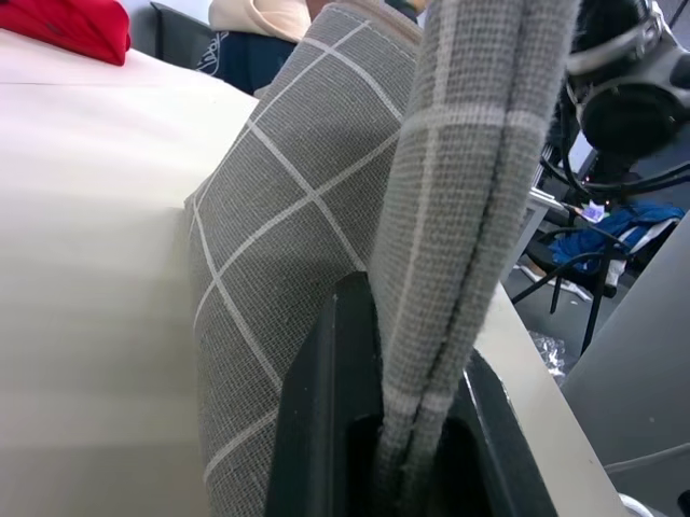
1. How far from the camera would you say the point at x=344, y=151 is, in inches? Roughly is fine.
4 in
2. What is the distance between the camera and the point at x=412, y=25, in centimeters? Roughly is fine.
12 cm
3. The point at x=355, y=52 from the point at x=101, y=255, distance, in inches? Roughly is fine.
5 in
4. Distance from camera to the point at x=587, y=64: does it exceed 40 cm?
no
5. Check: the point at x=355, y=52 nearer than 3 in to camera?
no
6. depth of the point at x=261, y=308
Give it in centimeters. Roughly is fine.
10 cm
